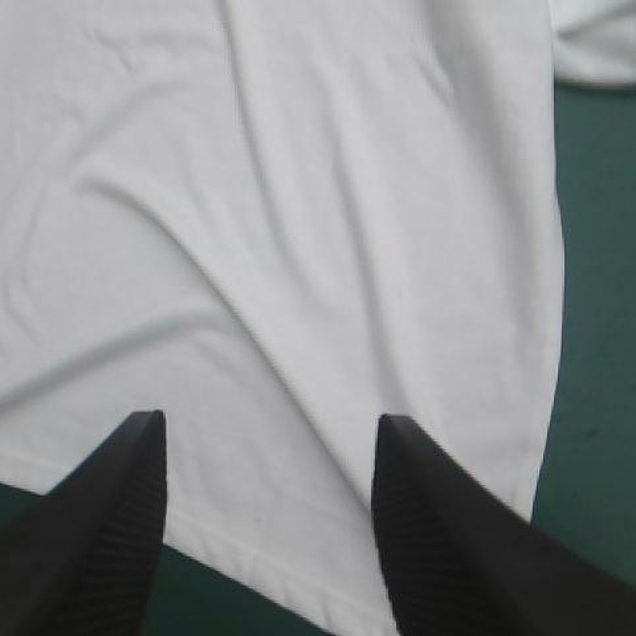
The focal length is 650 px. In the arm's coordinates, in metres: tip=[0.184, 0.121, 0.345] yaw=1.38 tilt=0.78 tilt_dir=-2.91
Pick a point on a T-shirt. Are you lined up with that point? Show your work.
T-shirt: pixel (239, 199)
Where the gripper would land if lowered straight down: (444, 499)
Offset right in the image ≈ -0.119 m
Offset up in the image ≈ 0.189 m
Image right, in the arm's axes = (cos(yaw), sin(yaw)) = (cos(1.38), sin(1.38)) = (0.190, 0.982)
Image up, in the arm's axes = (-sin(yaw), cos(yaw)) = (-0.982, 0.190)
Move = offset right × image right + offset up × image up = -0.119 × (0.190, 0.982) + 0.189 × (-0.982, 0.190) = (-0.208, -0.081) m
New position = tip + move = (0.184, 0.121) + (-0.208, -0.081) = (-0.024, 0.040) m
Length of the move = √((-0.208)² + (-0.081)²) = 0.223 m
Lined up (within 0.02 m)? 0.223 ≥ 0.02, so no
